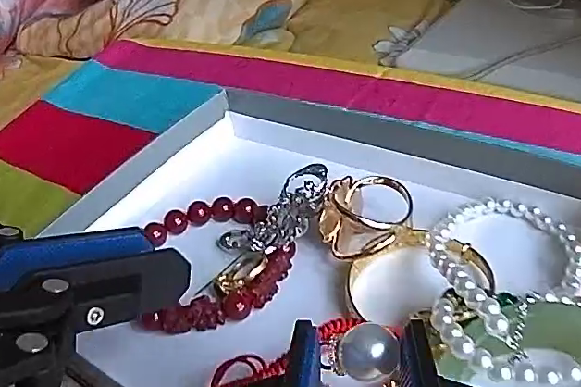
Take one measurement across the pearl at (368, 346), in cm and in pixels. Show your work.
Actual size ~ 1.3 cm
Edges: (368, 322), (368, 381)
Size in pixels = 381 - 322 = 59 px
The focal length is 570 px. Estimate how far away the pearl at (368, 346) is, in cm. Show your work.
Distance = focal length * actual size / size in pixels = 570 * 1.3 / 59 = 12.6 cm
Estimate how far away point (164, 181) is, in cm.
28.3
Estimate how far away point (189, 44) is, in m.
0.450
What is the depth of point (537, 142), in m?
0.298
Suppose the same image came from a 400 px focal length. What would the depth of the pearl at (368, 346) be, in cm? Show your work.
Distance = focal length * actual size / size in pixels = 400 * 1.3 / 59 = 8.8 cm
